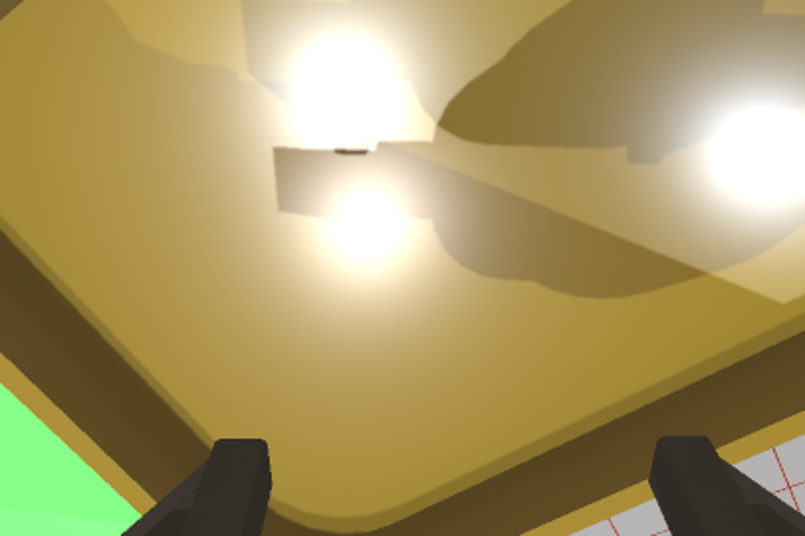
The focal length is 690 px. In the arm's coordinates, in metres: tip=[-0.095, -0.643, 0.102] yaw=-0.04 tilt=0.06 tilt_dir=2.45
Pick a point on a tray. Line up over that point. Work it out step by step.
Tray: at (453, 205)
Spot straight below the gripper: (452, 256)
Offset right in the image ~ -0.001 m
Offset up in the image ~ 0.015 m
Image right, in the arm's axes = (cos(yaw), sin(yaw)) = (cos(-0.04), sin(-0.04)) = (0.999, -0.040)
Image up, in the arm's axes = (-sin(yaw), cos(yaw)) = (0.040, 0.999)
Move = offset right * image right + offset up * image up = -0.001 * (0.999, -0.040) + 0.015 * (0.040, 0.999) = (0.000, 0.015) m
Goal = tip + move = (-0.095, -0.643) + (0.000, 0.015) = (-0.095, -0.628) m
Distance to move = sqrt(0.000**2 + 0.015**2) = 0.015 m
Lined up before the move (within 0.02 m)? 0.015 < 0.02, so yes
